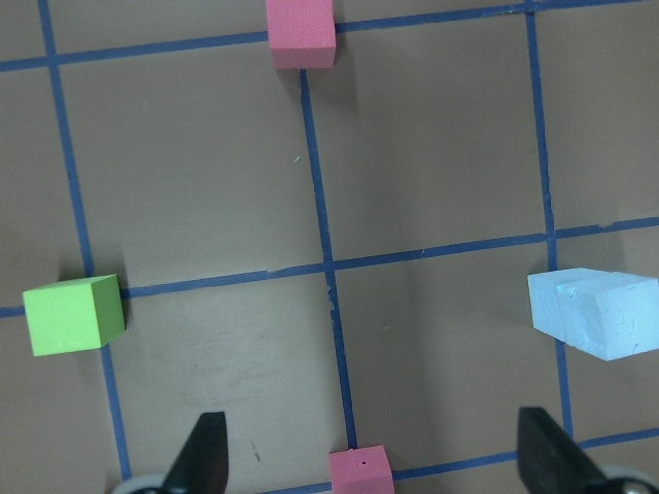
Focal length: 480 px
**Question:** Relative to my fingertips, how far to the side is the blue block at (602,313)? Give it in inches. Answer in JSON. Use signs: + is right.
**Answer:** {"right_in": 8.6}

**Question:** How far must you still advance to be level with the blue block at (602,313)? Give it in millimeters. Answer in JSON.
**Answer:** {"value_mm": 252}

